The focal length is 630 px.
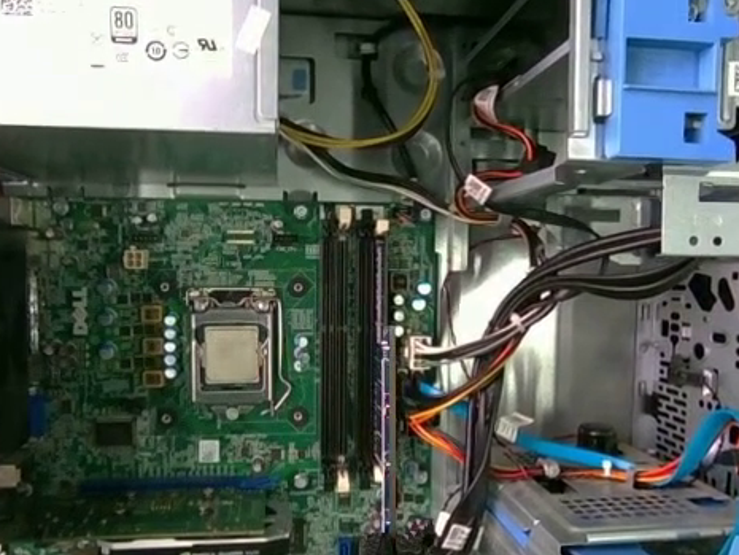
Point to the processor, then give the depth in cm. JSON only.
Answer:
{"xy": [232, 357], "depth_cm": 35.3}

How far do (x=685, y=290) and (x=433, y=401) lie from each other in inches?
6.83

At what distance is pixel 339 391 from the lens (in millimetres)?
363

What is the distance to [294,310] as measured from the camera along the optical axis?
0.364 meters

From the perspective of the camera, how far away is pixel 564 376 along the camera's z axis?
408mm

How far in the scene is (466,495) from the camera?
30.7 centimetres

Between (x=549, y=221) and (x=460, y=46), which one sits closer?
(x=549, y=221)

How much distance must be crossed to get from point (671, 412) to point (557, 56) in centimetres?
24.6

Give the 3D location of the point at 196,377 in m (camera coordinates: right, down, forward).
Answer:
(-0.097, 0.056, 0.348)

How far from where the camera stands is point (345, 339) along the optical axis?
363mm

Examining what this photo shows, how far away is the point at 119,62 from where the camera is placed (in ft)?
0.697

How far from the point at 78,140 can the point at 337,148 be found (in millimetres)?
144

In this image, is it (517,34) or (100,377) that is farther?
(100,377)

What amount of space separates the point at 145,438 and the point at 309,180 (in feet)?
0.576

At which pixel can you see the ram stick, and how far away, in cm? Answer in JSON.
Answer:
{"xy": [382, 369], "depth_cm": 35.0}

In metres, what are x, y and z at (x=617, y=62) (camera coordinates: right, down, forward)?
(0.087, -0.075, 0.226)

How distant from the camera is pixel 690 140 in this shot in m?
0.236

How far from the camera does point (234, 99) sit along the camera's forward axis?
218 millimetres
